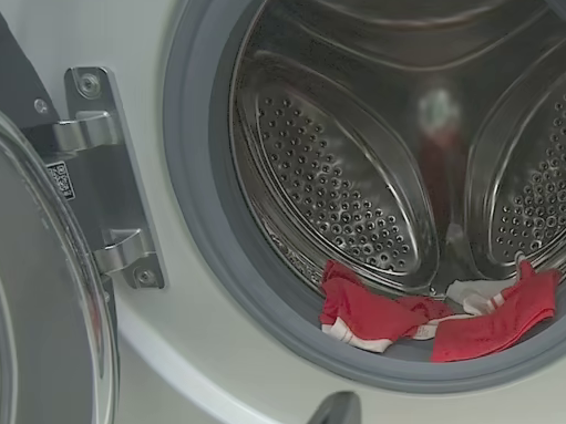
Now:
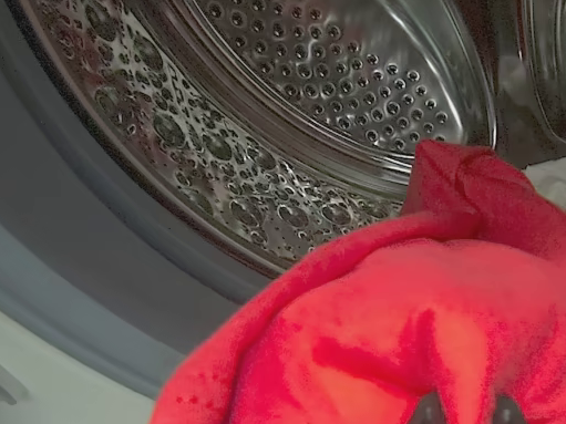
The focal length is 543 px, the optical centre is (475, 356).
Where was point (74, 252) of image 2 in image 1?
[234, 218]
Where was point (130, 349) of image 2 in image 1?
[241, 269]
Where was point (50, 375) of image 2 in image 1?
[189, 277]
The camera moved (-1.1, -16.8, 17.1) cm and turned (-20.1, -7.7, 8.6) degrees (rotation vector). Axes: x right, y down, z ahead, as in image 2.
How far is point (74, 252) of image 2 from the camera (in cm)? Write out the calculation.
Same point in image 1: (234, 218)
Lens distortion: too large to triangulate
Depth ≈ 17.4 cm
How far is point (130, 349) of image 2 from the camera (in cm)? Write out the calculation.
Same point in image 1: (241, 269)
Lens distortion: small
Corrected for the turn = (241, 269) rotated by (20.1, 7.7, -8.6) degrees = (277, 99)
Parallax in y = 99 - 349 = -250 px
Pixels from centre = 99 - 356 = -257 px
Depth = (focal length · move down - pixels from centre · move ahead) / parallax = (543 · (-16.8) - (-257) · 17.1) / (-250) = (-9122.4 - (-4394.7)) / (-250) = -4727.7 / (-250) = 18.9 cm
